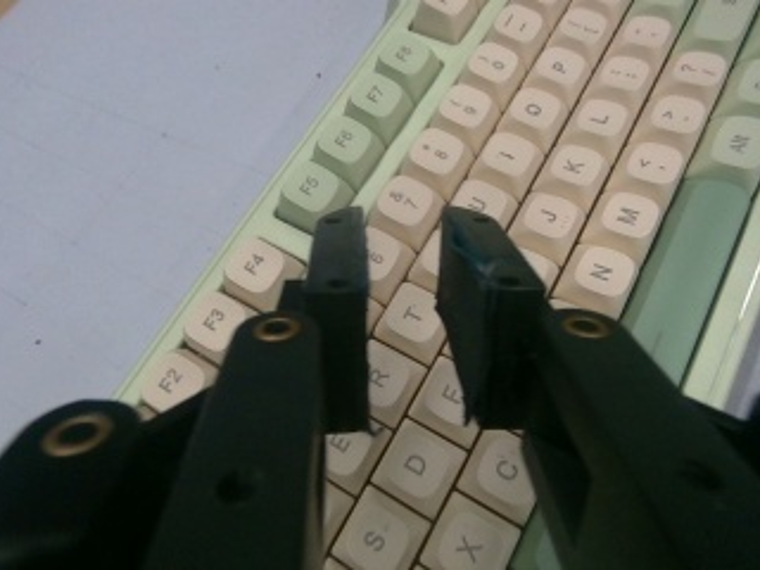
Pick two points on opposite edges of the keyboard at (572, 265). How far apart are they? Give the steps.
True size ~ 13.8 cm
Endpoints: (335, 96), (733, 381)
Size in the image = sqrt((733 - 335)**2 + (381 - 96)**2) = 490 px
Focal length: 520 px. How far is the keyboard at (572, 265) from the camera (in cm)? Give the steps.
Distance = focal length * true size / size in the image = 520 * 13.8 / 490 = 14.6 cm
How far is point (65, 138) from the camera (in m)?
0.238
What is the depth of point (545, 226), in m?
0.142
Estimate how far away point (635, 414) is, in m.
0.061
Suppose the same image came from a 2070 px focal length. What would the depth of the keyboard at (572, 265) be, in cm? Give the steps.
Distance = focal length * true size / size in the image = 2070 * 13.8 / 490 = 58.3 cm
